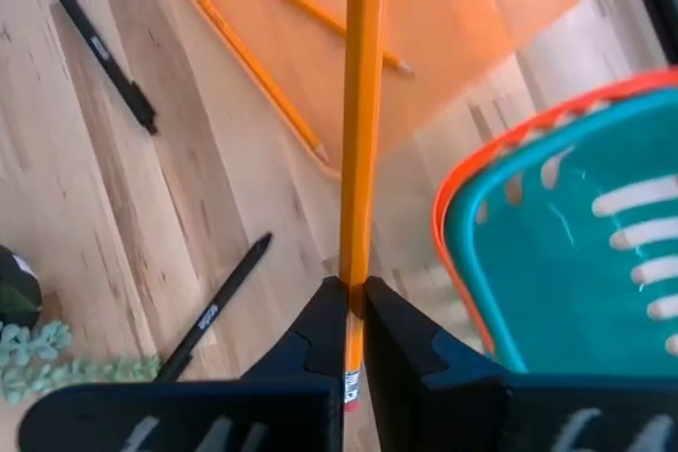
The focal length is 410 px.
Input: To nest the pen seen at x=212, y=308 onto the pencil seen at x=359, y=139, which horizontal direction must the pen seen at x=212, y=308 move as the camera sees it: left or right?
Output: Right.
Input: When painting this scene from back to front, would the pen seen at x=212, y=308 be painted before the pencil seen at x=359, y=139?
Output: Yes.
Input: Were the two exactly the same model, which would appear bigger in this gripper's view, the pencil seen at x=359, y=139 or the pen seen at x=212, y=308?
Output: The pencil.
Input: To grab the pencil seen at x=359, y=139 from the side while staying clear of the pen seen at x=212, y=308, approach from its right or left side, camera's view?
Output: Right.
